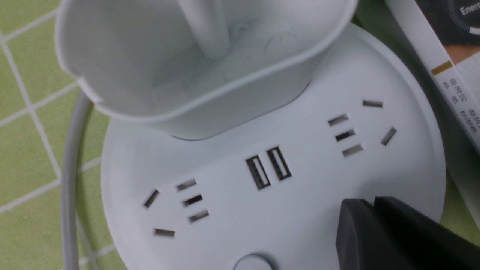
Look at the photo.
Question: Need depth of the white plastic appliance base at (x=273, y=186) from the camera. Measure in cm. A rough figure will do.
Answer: Around 13 centimeters

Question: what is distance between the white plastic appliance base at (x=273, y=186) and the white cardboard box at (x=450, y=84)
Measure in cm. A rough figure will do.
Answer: Around 7 centimeters

